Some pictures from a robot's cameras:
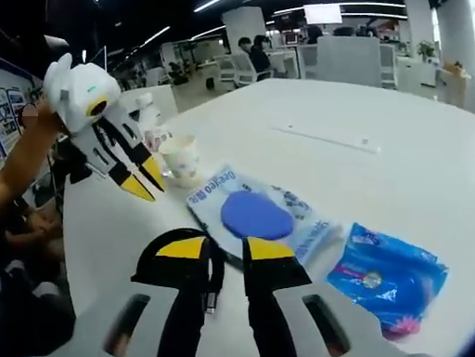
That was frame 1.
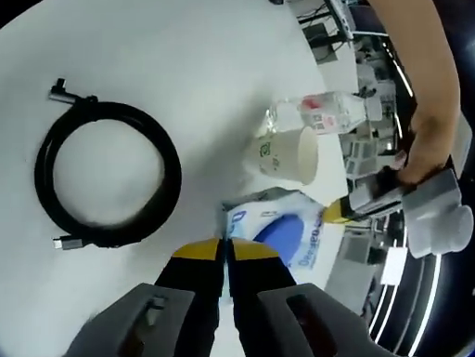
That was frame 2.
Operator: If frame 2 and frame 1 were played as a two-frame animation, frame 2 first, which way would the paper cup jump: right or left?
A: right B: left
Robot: B
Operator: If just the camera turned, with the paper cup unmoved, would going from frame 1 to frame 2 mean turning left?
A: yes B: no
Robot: A
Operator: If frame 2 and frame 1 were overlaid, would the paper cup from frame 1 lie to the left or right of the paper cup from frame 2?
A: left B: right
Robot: A
